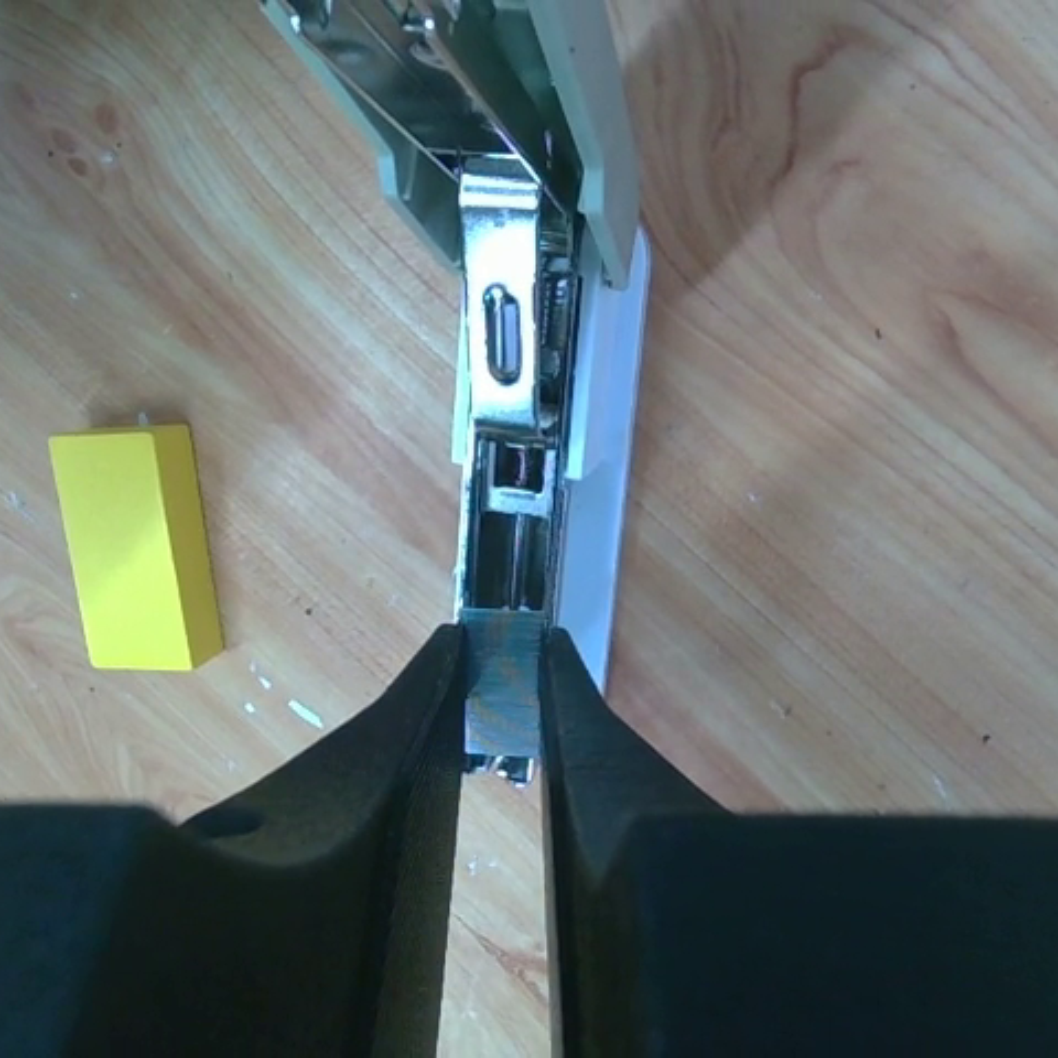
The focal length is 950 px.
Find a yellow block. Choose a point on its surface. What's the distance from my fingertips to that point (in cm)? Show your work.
Where the fingertips would meet: pixel (504, 648), depth ≈ 14.9 cm
Yellow block: pixel (120, 468), depth ≈ 18.6 cm
Ahead = object depth − fingertip depth = 18.6 − 14.9 = 3.7 cm
Right of the fingertips ≈ -7.7 cm
Down from the fingertips ≈ -3.0 cm
Straight-line distance = √(ahead² + right² + down²) = √(3.7² + (-7.7)² + (-3.0)²) = 9.1 cm
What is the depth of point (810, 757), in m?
0.18
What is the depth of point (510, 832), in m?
0.20
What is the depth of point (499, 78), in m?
0.10
